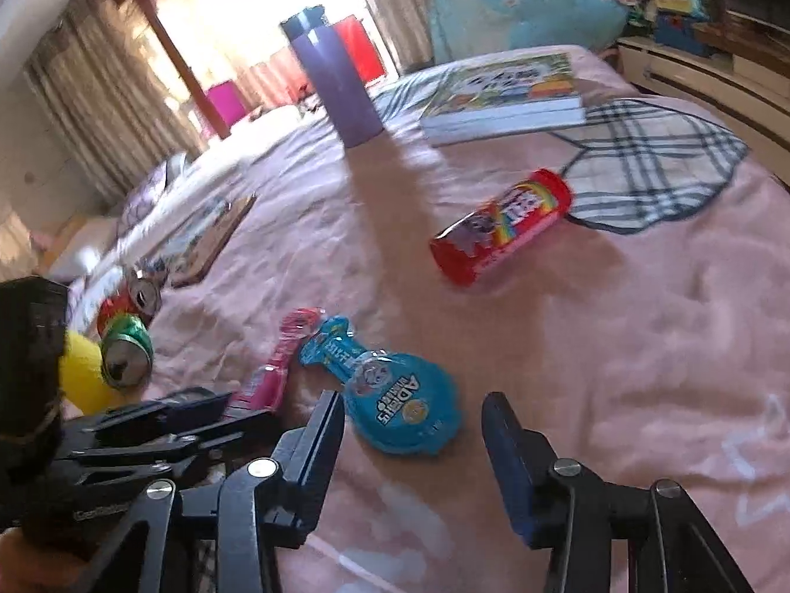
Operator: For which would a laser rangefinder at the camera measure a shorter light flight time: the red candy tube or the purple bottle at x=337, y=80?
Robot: The red candy tube
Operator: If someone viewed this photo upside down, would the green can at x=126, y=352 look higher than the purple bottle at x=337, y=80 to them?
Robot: Yes
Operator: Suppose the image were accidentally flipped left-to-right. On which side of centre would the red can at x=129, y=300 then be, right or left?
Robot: Right
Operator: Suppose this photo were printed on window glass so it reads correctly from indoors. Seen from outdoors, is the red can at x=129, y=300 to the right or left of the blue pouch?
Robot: Right
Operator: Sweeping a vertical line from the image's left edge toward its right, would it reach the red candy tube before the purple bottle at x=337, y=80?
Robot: No
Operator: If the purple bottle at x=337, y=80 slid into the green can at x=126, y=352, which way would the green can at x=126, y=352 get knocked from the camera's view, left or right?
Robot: Left
